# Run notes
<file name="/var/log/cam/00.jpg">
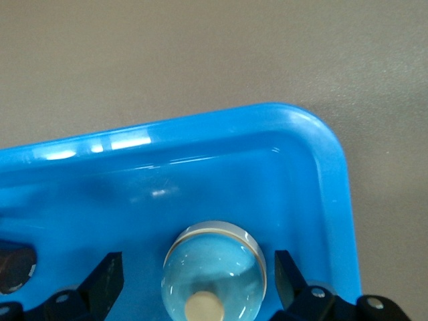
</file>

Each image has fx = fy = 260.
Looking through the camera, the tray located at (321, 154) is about 125mm away.
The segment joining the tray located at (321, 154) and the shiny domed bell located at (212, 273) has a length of 82mm.
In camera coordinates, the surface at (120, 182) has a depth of 172mm.
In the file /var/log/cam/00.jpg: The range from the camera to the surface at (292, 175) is 154mm.
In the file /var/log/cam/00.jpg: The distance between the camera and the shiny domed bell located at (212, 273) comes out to 134mm.
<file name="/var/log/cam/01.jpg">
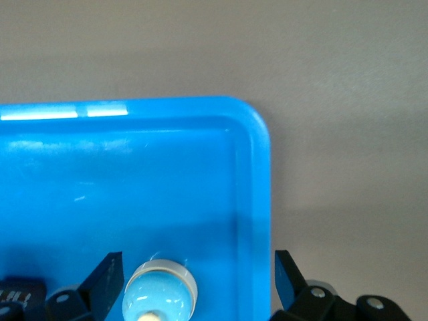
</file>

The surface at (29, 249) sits 243mm from the camera.
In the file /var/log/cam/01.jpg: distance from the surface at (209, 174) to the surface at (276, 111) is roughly 78mm
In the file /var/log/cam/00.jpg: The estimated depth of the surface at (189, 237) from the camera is 152mm.
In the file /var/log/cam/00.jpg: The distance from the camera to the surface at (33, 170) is 152mm.
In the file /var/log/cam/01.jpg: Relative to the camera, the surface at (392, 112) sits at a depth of 211mm.
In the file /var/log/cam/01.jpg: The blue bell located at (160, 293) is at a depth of 210mm.
